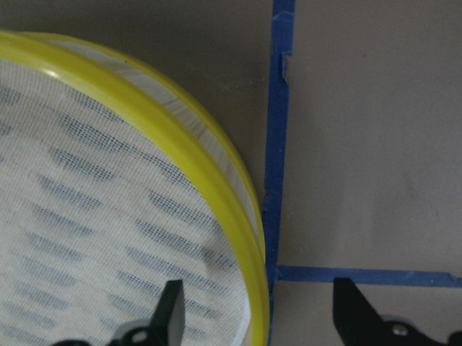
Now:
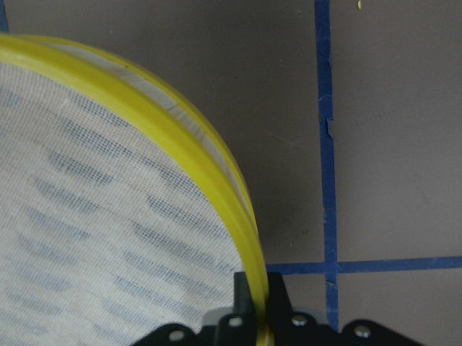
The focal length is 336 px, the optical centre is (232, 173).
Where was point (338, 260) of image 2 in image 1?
[278, 263]
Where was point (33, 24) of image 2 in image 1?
out of view
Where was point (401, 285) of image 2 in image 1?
hidden
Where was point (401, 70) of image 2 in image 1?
out of view
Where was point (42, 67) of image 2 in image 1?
moved
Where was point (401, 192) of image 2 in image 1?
[378, 176]
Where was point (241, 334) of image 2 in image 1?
on the gripper
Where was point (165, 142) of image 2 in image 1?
moved
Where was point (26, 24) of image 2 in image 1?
out of view
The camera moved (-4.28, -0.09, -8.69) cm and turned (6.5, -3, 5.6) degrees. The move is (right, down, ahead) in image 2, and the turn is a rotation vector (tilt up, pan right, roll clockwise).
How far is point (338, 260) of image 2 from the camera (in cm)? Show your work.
Same point in image 1: (278, 263)
Lens distortion: small
With the camera's turn undone = (278, 263) rotated by (-6.5, 3, -5.6) degrees = (309, 300)
Parallax in y = 300 - 260 = 40 px
Pixels from centre = 300 - 173 = 127 px
Depth = (focal length * move down - pixels from centre * move ahead) / parallax = (336 * (-0.09) - 127 * (-8.69)) / 40 = (-30.24 - (-1103.63)) / 40 = 1073.39 / 40 = 26.8 cm
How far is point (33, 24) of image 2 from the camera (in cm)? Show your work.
Same point in image 1: out of view, so can't triangulate
Depth ≈ 25.1 cm
